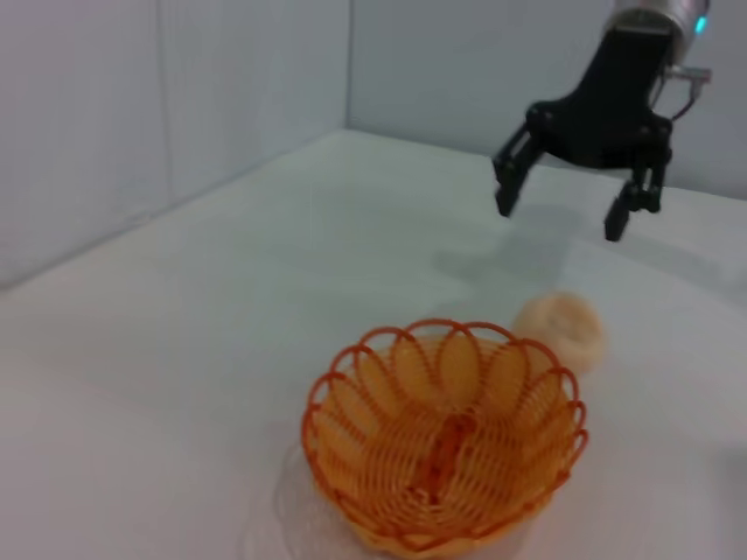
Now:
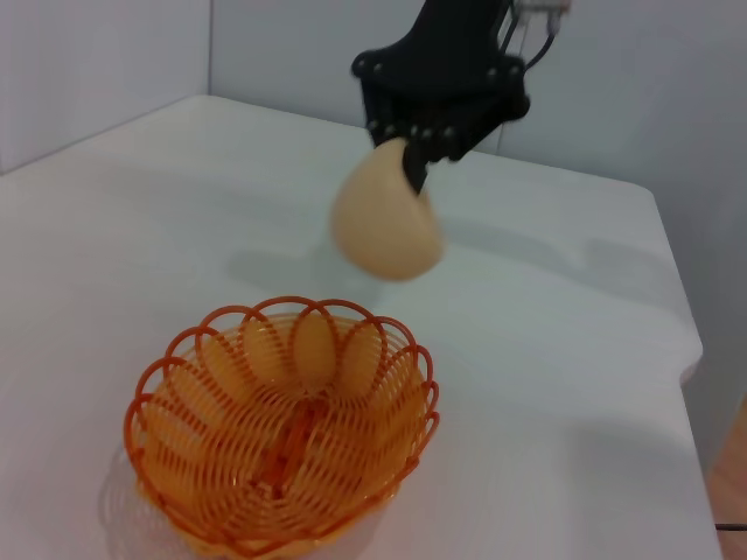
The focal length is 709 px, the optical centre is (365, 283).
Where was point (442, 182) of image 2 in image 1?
[577, 208]
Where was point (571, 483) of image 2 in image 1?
[722, 508]
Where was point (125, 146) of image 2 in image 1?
[276, 181]
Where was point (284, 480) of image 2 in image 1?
[438, 488]
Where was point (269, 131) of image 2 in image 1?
[404, 162]
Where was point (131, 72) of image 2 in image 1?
[281, 114]
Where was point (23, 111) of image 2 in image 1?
[193, 153]
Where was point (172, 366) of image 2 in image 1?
[335, 380]
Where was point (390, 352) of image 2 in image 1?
[534, 373]
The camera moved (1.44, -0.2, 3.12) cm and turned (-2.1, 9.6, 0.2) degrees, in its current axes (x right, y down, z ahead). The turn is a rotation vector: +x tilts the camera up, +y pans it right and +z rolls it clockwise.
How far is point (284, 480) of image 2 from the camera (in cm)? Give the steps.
Same point in image 1: (438, 488)
Lens distortion: small
With the camera's turn undone = (438, 488) rotated by (2.1, -9.6, -0.2) degrees = (319, 459)
Disparity in x = 319 - 284 = 35 px
Pixels from centre = 319 - 365 = -46 px
Depth = (focal length × move right - pixels from centre × move ahead) / disparity = (709 × 1.44 - (-46) × 3.12) / 35 = (1020.96 - (-143.52)) / 35 = 1164.48 / 35 = 33.3 cm
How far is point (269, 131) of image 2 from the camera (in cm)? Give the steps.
Same point in image 1: (404, 162)
Lens distortion: small
With the camera's turn undone = (404, 162) rotated by (2.1, -9.6, -0.2) degrees = (284, 134)
Disparity in x = 284 - 269 = 15 px
Pixels from centre = 284 - 365 = -81 px
Depth = (focal length × move right - pixels from centre × move ahead) / disparity = (709 × 1.44 - (-81) × 3.12) / 15 = (1020.96 - (-252.72)) / 15 = 1273.68 / 15 = 84.9 cm
